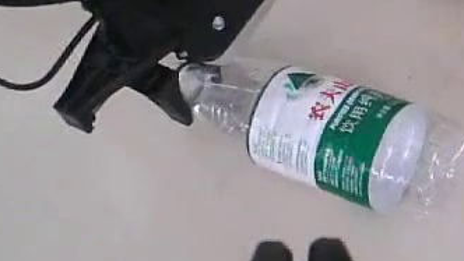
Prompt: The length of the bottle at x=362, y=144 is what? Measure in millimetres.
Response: 184

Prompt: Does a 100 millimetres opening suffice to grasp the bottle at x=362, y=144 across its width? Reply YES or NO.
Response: YES

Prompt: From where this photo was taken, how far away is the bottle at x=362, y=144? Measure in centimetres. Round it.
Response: 38

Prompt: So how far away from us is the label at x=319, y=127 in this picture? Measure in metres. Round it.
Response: 0.39

